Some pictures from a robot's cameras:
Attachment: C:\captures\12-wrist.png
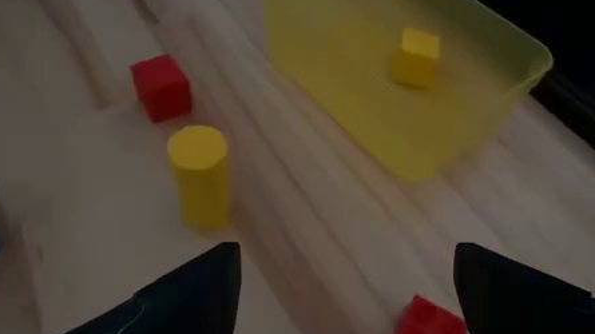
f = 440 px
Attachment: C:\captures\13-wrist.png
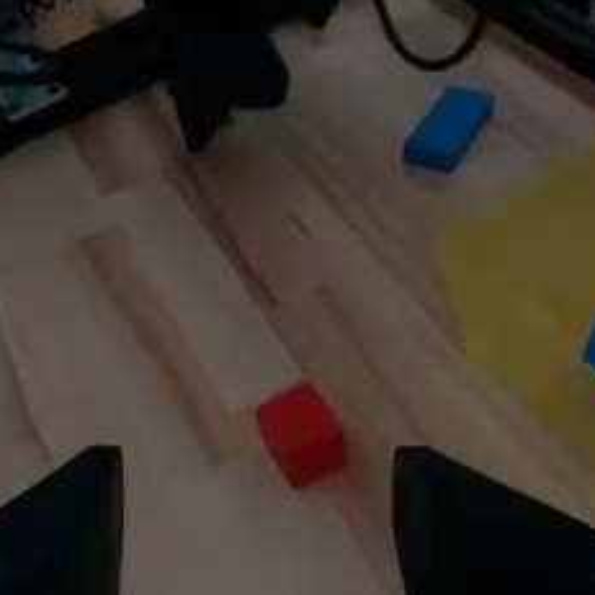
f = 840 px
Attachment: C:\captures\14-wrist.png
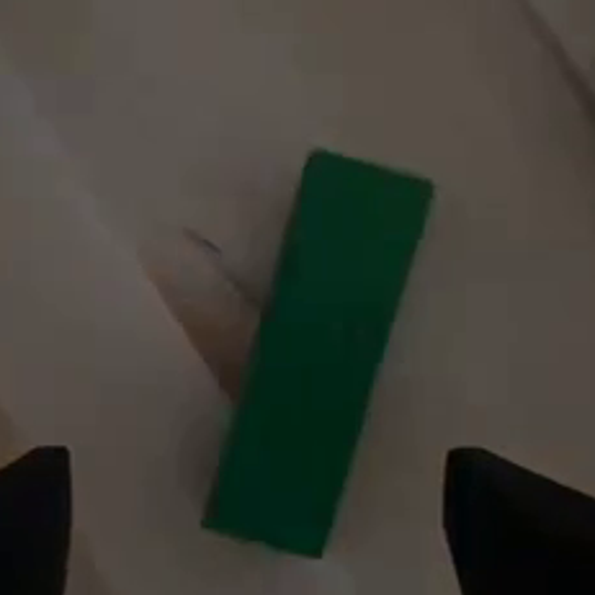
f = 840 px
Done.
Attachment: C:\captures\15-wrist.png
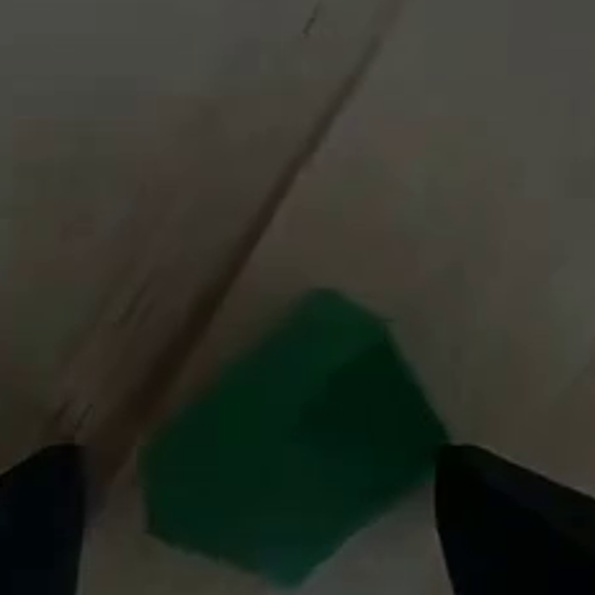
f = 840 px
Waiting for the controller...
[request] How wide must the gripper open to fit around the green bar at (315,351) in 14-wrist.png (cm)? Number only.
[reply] 2.3
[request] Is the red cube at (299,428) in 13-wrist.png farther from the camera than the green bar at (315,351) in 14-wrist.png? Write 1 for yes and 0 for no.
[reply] 1
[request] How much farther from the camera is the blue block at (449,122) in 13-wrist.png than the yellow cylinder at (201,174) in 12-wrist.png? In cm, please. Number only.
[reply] 28.0
